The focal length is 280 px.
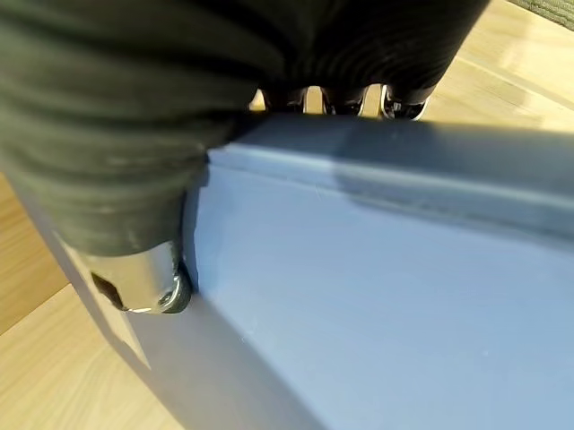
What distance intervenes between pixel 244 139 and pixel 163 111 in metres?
0.02

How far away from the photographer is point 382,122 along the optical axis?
0.07 meters

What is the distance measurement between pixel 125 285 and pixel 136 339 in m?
0.09

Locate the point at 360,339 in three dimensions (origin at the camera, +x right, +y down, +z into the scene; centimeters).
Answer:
(2.2, 2.8, 7.1)

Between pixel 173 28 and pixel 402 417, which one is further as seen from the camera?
pixel 402 417

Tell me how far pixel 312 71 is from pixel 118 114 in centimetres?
5.1

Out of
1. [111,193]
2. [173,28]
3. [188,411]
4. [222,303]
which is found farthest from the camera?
[188,411]

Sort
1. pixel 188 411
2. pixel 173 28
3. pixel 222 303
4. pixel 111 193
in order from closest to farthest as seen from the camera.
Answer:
pixel 173 28 → pixel 111 193 → pixel 222 303 → pixel 188 411

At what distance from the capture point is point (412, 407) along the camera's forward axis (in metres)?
0.07

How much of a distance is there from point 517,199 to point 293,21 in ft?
0.18

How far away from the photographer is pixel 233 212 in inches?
3.20

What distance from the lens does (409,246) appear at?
2.21 inches

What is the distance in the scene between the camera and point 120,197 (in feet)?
0.24

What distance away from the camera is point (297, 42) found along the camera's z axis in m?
0.07

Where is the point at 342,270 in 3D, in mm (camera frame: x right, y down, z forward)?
(16, 10, 67)

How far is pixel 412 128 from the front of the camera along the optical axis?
0.206ft

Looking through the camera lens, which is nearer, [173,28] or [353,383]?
[173,28]

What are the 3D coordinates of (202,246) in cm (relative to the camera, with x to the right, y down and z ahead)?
(-2.2, 0.6, 9.0)

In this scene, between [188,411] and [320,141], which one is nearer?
[320,141]

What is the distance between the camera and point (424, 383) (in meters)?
0.07

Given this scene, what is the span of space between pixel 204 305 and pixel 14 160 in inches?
2.52

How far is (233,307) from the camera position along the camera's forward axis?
90mm

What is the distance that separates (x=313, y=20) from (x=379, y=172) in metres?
0.04
